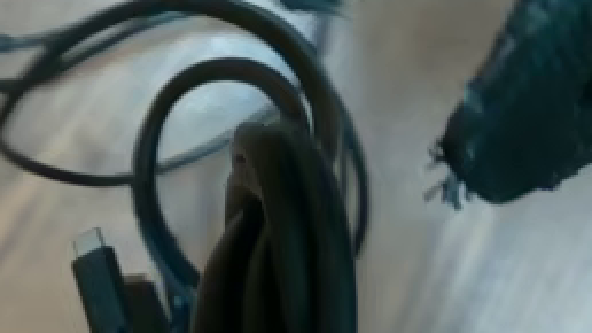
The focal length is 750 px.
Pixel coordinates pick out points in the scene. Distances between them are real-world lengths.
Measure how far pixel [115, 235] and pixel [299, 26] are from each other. 11.7 centimeters
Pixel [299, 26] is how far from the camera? 31.7 centimeters
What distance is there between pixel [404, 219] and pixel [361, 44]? 7.5 centimeters
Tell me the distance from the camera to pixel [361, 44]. 31.5 centimeters
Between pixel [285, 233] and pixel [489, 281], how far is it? 24.4 centimeters
